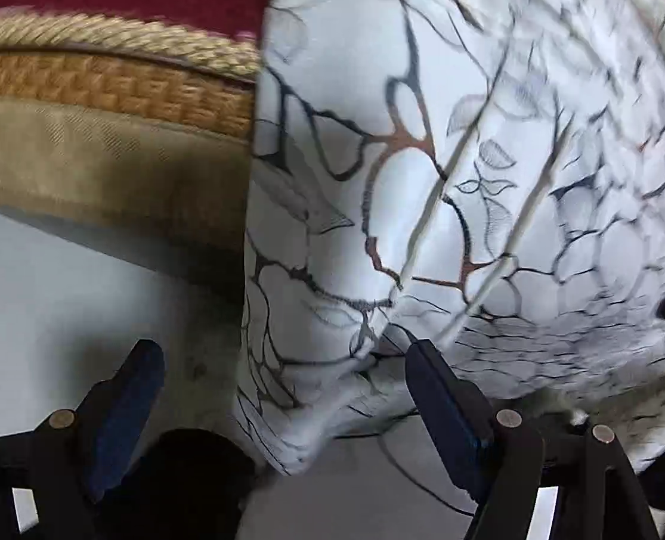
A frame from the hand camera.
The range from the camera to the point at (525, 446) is 66mm.
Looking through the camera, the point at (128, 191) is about 126mm away.
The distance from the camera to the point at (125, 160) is 117mm.
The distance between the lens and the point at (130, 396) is 79mm.
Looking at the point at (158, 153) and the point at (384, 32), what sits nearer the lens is the point at (384, 32).
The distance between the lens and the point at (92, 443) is 59mm.
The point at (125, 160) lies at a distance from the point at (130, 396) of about 88mm.
